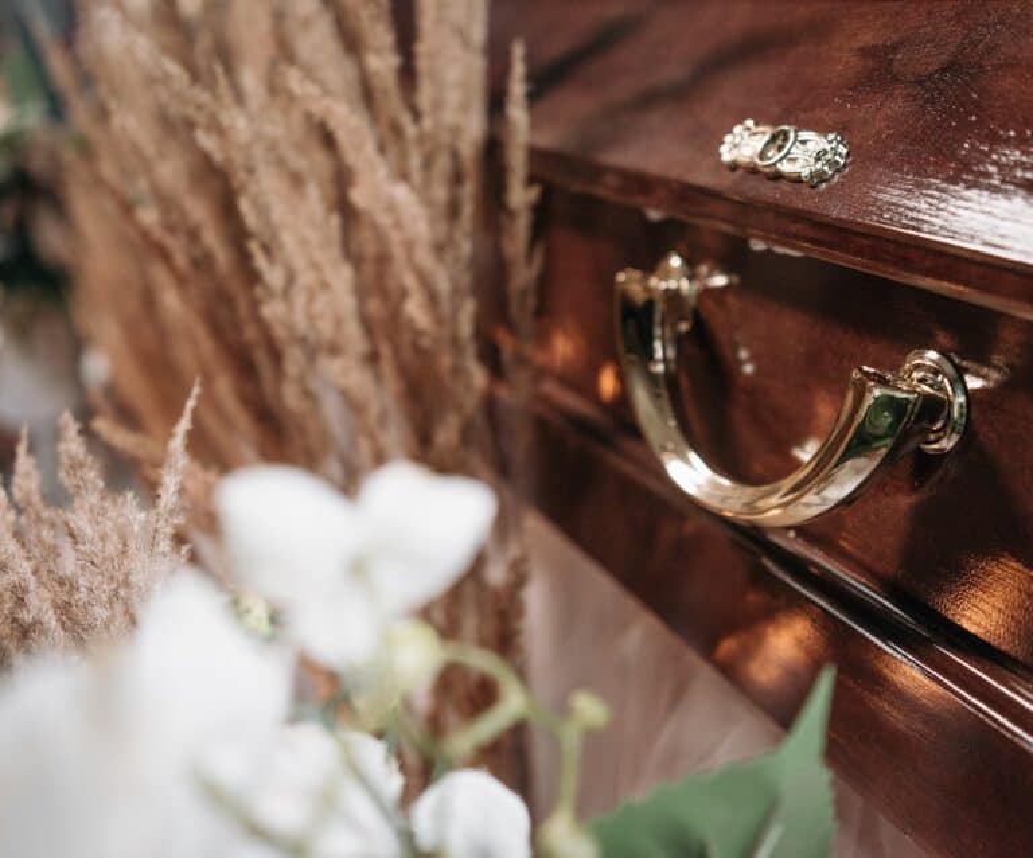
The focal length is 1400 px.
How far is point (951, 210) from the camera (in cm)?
62.0
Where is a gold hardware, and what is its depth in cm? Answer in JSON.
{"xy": [848, 444], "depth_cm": 66.4}
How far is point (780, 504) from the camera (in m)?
0.718
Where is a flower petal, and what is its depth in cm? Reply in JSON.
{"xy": [198, 670], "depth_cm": 41.6}
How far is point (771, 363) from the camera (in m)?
0.793
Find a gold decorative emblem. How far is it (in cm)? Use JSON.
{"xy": [784, 152], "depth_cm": 70.7}
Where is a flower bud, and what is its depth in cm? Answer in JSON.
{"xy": [410, 655], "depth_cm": 44.4}
